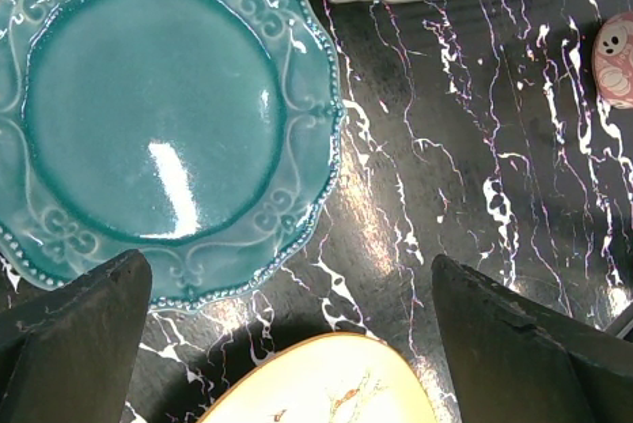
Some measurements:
If you ran np.flipud on the photo, which side would the teal plate located at (139,97) appear on, right or left?
left
Would turning the camera to the left make the teal plate located at (139,97) drift toward the edge of the frame?
no
